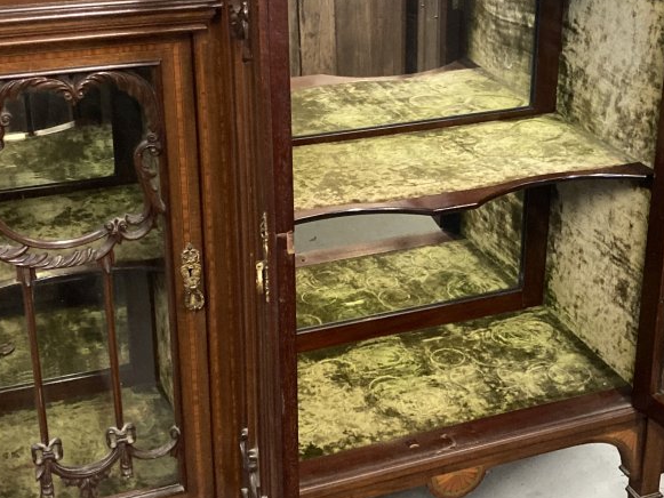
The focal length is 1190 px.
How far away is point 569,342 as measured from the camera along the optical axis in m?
2.35

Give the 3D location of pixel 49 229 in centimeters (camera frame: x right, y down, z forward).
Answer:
(-39, -3, 170)

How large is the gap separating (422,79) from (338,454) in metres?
0.77

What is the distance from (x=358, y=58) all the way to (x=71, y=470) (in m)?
0.96

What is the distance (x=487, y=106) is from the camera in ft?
7.39

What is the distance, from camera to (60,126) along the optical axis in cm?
172

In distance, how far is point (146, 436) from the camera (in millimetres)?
1850

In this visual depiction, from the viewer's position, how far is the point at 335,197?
1.87 meters

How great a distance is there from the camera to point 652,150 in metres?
2.00

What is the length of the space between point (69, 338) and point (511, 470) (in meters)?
1.20

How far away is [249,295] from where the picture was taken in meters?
1.67

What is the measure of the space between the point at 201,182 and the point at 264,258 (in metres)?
0.25

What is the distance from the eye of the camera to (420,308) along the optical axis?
7.94ft

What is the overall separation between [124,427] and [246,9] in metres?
0.73

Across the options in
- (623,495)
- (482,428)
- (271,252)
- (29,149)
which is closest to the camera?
(271,252)

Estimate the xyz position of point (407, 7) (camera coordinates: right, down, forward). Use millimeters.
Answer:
(150, -480, 2345)

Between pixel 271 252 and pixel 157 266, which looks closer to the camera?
pixel 271 252

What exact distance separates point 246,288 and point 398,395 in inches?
22.9

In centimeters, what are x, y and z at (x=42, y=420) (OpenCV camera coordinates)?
(-42, 25, 179)

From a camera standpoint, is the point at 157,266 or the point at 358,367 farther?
the point at 358,367

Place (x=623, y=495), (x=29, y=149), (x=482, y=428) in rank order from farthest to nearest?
(x=623, y=495), (x=482, y=428), (x=29, y=149)

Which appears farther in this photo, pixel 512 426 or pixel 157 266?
pixel 512 426

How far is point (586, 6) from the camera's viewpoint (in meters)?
2.12
